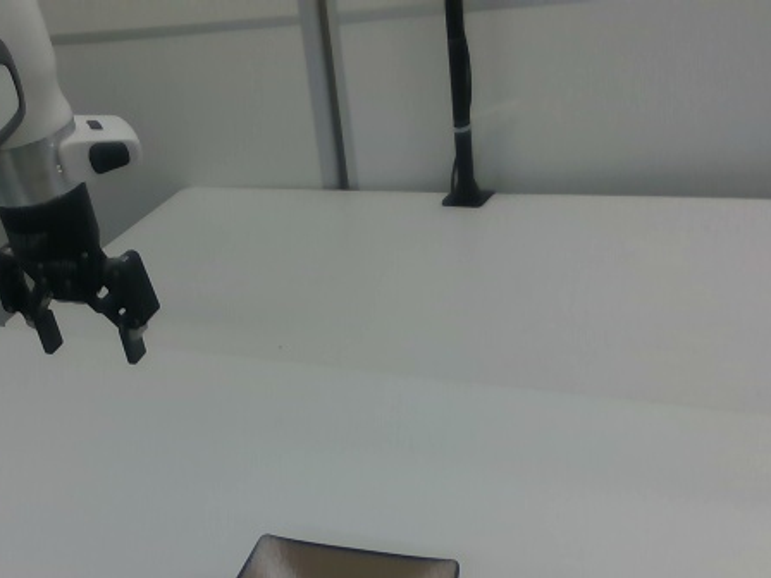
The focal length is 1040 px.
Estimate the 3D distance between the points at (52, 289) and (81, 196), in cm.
9.7
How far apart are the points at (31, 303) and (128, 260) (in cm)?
11.2
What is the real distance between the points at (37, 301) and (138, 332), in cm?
9.3
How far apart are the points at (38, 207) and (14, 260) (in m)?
0.083
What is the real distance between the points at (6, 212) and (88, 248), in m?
0.071
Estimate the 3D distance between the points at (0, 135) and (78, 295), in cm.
17.9
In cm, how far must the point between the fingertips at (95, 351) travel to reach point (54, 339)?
4.5
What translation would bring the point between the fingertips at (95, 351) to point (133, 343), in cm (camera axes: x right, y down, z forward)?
3.9, -0.5, -4.0
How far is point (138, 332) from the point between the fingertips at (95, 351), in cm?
6.0
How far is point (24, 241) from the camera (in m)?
0.844
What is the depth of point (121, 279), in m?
0.860
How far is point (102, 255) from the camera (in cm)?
87.7
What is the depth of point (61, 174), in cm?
81.2
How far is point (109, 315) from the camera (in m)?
0.894
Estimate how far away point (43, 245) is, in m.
0.843
